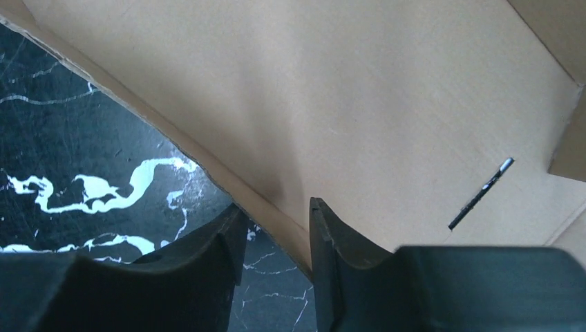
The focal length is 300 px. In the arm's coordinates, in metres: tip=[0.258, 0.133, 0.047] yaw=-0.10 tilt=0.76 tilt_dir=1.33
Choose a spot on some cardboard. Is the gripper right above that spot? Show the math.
Cardboard: pixel (363, 104)
Where the gripper would land: (273, 192)
Error right in the picture ≈ 0.054 m
Error up in the picture ≈ 0.052 m
Picture right, in the arm's axes = (cos(yaw), sin(yaw)) = (cos(-0.10), sin(-0.10)) = (0.995, -0.100)
Picture up, in the arm's axes = (-sin(yaw), cos(yaw)) = (0.100, 0.995)
Move = error right * picture right + error up * picture up = 0.054 * (0.995, -0.100) + 0.052 * (0.100, 0.995) = (0.059, 0.046) m
New position = tip + move = (0.258, 0.133) + (0.059, 0.046) = (0.317, 0.179) m
Distance to move = sqrt(0.059^2 + 0.046^2) = 0.075 m
Lined up (within 0.02 m)? 0.075 >= 0.02, so no
